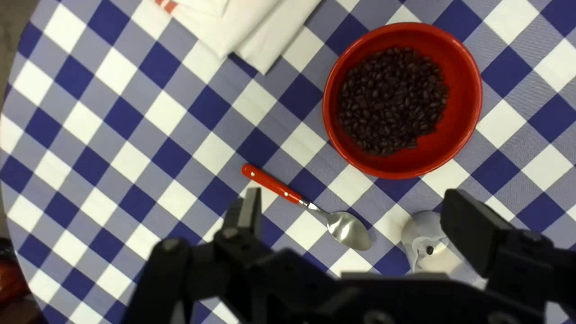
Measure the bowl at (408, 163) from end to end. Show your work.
Physical size ≈ 16.3 cm
Endpoints: (344, 158), (460, 42)
Apparent size = sqrt((460 - 344)^2 + (158 - 42)^2) = 164 px
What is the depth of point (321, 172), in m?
0.434
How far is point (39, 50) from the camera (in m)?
0.431
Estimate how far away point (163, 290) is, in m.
0.089
